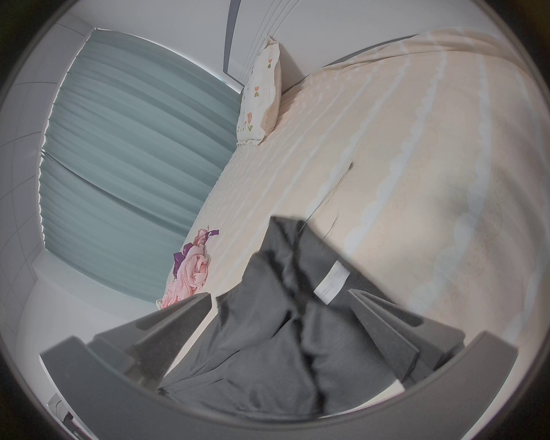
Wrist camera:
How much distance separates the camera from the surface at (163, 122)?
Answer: 102.1 cm
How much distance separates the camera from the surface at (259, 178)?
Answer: 37.9 cm
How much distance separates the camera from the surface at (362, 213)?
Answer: 13.2 cm
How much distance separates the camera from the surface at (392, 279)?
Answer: 8.8 cm
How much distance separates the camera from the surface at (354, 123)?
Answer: 18.8 cm
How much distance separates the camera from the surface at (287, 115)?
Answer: 46.4 cm
